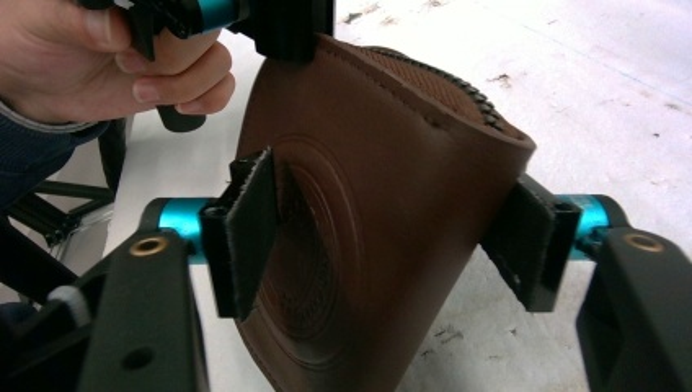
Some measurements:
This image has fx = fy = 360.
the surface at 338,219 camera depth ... 4 in
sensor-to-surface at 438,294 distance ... 3 in
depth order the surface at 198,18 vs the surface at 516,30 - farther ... the surface at 516,30
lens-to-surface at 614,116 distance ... 6 in
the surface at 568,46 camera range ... 8 in
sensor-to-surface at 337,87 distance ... 3 in
